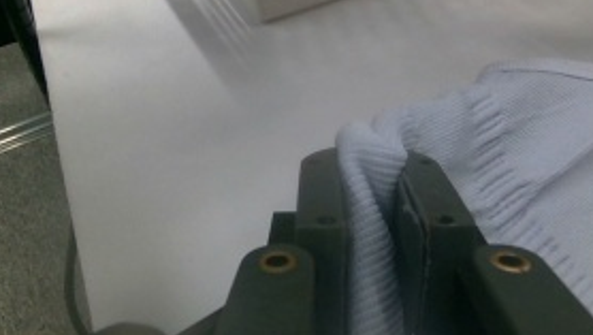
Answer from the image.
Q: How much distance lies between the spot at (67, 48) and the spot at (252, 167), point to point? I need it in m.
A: Roughly 0.146 m in a straight line.
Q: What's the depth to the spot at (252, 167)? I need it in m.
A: 0.199 m or so.
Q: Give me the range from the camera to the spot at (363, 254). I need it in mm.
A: Maybe 91 mm.
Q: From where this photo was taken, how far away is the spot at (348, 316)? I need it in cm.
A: About 8.2 cm.
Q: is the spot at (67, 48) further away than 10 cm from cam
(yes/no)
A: Yes
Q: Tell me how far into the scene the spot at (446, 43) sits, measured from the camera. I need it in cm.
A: Around 24.0 cm.
